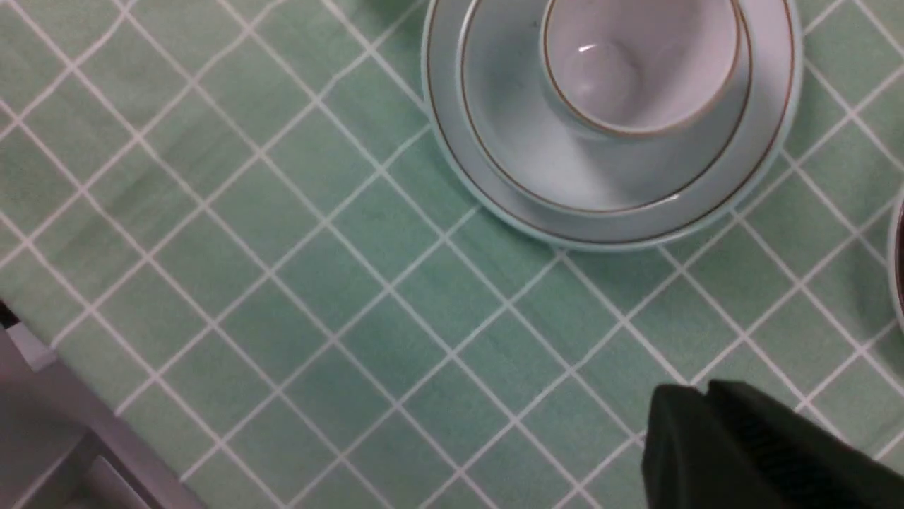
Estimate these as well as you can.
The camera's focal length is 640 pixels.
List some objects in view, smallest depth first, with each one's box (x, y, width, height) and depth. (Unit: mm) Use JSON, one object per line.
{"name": "white plate", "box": [456, 0, 296, 215], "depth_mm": 306}
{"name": "white plate", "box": [422, 0, 380, 251], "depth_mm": 307}
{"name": "white cup", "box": [540, 0, 202, 139], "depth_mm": 320}

